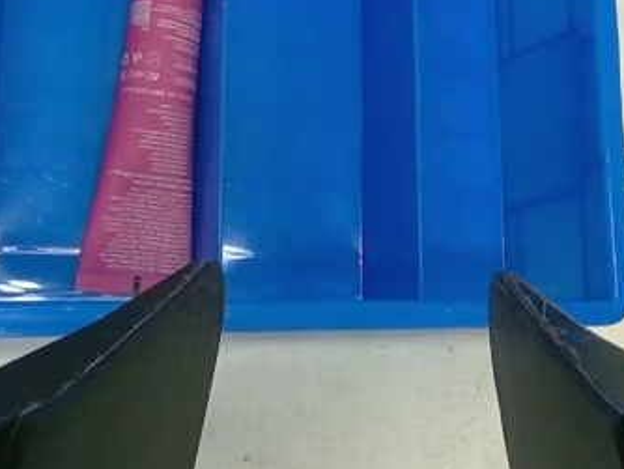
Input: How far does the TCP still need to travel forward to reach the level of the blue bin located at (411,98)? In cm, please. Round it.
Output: 15 cm.
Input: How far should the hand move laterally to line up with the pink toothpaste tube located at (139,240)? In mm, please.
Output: Left 92 mm.
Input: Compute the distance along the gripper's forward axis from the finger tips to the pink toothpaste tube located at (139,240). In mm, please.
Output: 92 mm.
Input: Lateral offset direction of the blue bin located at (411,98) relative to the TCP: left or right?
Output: Right.
